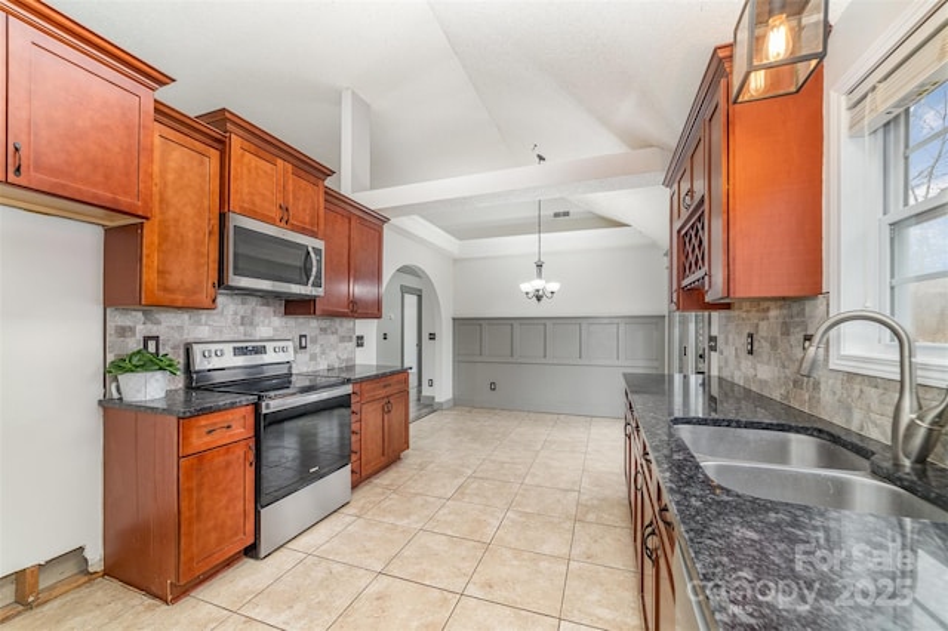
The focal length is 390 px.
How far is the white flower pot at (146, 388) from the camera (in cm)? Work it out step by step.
Opposite edges: (118, 388), (168, 384)
Physical size ≈ 26.3 cm
Apparent size = √((168 − 118)² + (388 − 384)²) = 50 px
Distance from the camera = focal length × physical size / apparent size = 390 × 26.3 / 50 = 205.1 cm
